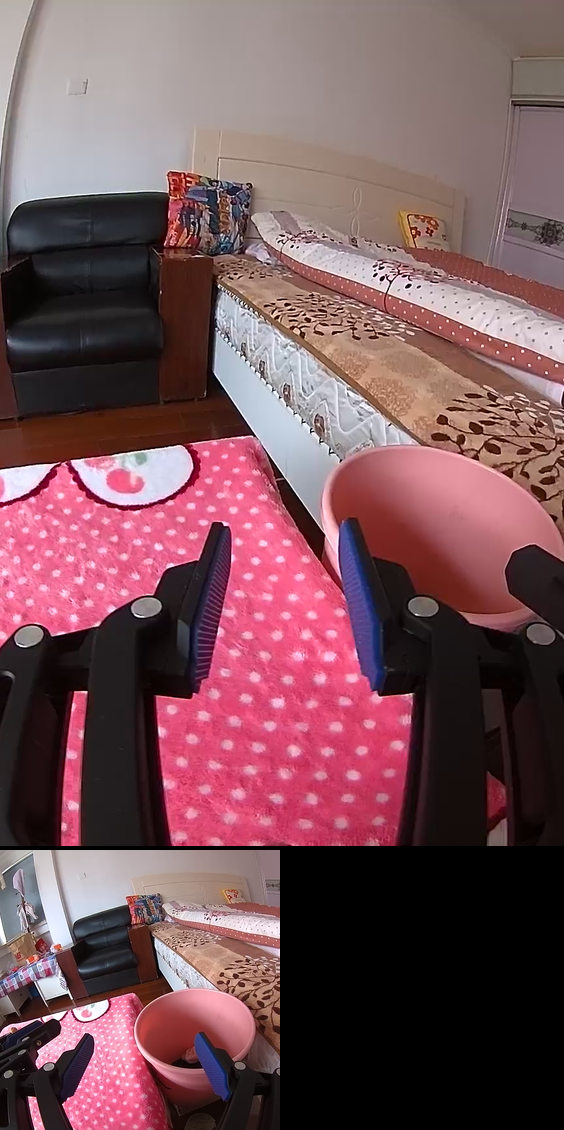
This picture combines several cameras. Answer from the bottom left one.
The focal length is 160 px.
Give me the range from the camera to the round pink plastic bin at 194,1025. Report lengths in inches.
14.8 in
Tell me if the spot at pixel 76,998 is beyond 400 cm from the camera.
no
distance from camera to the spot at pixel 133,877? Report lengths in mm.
1607 mm
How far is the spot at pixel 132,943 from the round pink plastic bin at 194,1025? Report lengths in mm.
1111 mm
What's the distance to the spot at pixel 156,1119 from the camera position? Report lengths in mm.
156 mm
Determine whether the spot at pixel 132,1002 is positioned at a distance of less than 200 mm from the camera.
no
